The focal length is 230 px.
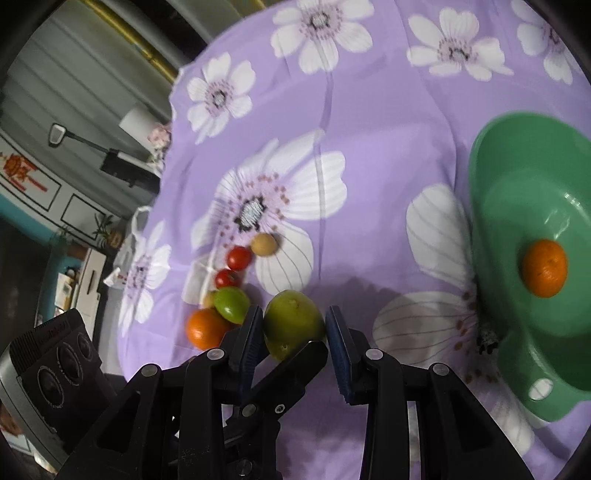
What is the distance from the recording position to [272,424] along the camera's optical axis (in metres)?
0.07

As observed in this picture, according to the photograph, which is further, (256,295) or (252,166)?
(252,166)

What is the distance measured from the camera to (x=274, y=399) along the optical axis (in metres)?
0.08

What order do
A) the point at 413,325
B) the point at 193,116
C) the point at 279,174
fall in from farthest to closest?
the point at 193,116, the point at 279,174, the point at 413,325

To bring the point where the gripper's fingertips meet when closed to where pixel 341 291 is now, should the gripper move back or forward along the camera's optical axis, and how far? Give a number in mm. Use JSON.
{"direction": "forward", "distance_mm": 59}

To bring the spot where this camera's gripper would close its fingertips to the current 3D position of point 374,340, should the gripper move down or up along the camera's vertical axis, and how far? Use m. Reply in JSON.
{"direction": "down", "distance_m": 0.029}

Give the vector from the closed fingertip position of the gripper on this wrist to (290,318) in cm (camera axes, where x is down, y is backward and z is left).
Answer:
(-0.4, 2.0, 0.3)

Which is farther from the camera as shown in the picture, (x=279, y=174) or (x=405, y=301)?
(x=279, y=174)

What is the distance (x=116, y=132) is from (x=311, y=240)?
1615mm

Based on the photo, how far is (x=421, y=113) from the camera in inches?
7.71

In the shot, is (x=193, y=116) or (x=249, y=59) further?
(x=193, y=116)

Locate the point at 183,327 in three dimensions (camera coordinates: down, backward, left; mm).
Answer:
(86, -232, 129)

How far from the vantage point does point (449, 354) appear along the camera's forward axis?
102 mm

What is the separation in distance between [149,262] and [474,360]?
486mm

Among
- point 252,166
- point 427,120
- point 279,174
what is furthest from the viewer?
point 252,166

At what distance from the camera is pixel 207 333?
20.1 centimetres

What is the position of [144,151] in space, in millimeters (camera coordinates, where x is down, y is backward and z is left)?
(-684, -1168, 1003)

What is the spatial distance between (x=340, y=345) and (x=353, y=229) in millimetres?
137

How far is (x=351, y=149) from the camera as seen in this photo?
22.0cm

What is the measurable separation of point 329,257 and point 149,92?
1294 mm

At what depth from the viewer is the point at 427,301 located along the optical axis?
0.14 metres

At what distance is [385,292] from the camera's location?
0.17 metres

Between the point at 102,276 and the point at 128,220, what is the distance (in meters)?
0.67

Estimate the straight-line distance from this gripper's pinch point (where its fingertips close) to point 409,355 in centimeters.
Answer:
8.6

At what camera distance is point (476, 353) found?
0.10 meters

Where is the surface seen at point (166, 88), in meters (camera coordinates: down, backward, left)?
(-0.870, -0.818, 0.674)

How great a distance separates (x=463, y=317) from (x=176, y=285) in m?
0.35
